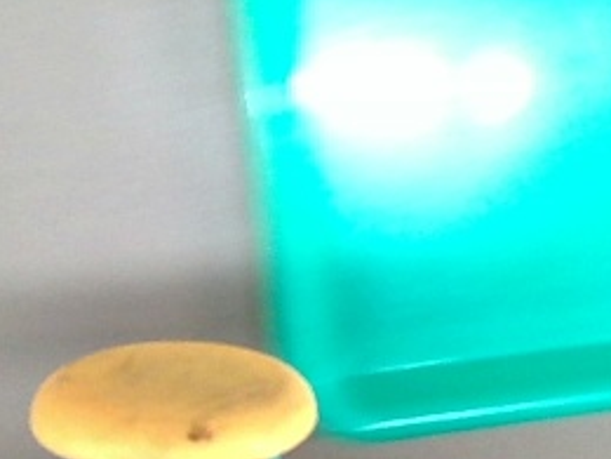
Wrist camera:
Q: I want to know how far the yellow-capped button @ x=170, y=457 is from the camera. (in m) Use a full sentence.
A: In camera coordinates, the yellow-capped button @ x=170, y=457 has a depth of 0.12 m.
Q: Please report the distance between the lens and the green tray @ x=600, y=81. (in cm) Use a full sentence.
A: Relative to the camera, the green tray @ x=600, y=81 sits at a depth of 34 cm.
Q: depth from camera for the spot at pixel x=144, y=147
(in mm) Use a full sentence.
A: The camera sees the spot at pixel x=144, y=147 at a depth of 332 mm.
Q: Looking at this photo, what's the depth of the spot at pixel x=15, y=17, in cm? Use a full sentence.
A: The camera is separated from the spot at pixel x=15, y=17 by 33 cm.
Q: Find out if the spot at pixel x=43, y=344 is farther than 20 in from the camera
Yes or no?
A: No.
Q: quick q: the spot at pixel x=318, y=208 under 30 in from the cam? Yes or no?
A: Yes.
